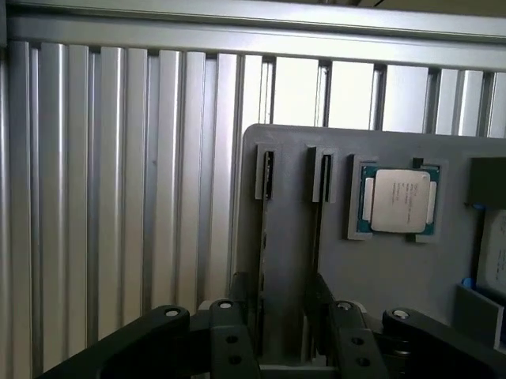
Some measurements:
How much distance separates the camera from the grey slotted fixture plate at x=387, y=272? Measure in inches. 8.8 inches
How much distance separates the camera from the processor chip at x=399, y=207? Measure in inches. 8.1 inches
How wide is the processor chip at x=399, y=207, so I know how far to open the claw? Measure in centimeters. 3.8 centimeters
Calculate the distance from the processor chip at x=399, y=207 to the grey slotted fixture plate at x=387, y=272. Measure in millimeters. 50 millimeters
